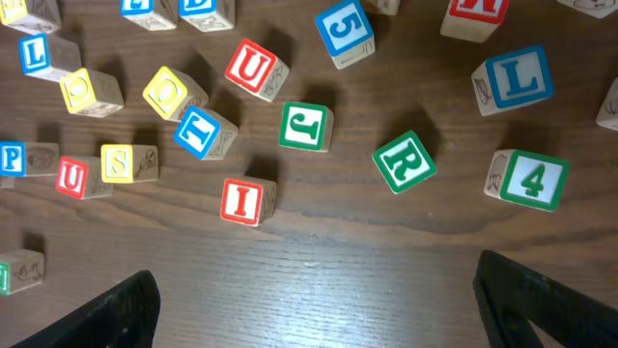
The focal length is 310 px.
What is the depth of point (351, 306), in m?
0.236
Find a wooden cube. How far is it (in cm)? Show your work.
Position in the image: (258, 72)
Edge pixels: (233, 57), (281, 84)
Size in the image = sqrt((281 - 233)^2 + (84 - 57)^2) = 55 px
Physical size ≈ 3.8 cm
Distance = focal length * physical size / size in the image = 310 * 3.8 / 55 = 21.4 cm
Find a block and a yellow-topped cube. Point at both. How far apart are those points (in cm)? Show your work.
Block: at (512, 78), depth ≈ 17.8 cm
Yellow-topped cube: at (172, 92), depth ≈ 23.1 cm
Gap in the image plane ≈ 21.7 cm
Depth gap = 23.1 - 17.8 = 5.3 cm
Distance = sqrt(gap in the image plane^2 + depth gap^2) = sqrt(21.7^2 + 5.3^2) = 22.3 cm
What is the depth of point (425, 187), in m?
0.220
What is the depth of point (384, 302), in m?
0.230
